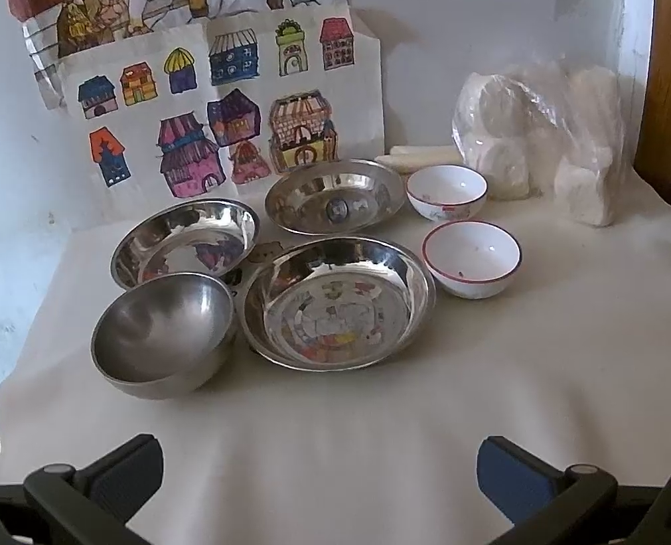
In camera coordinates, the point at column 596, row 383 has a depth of 34 cm.
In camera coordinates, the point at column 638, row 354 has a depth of 35 cm.
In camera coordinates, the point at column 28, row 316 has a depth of 70 cm.
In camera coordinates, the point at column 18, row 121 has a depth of 51 cm.
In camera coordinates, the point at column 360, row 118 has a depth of 59 cm.
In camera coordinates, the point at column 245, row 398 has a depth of 37 cm.
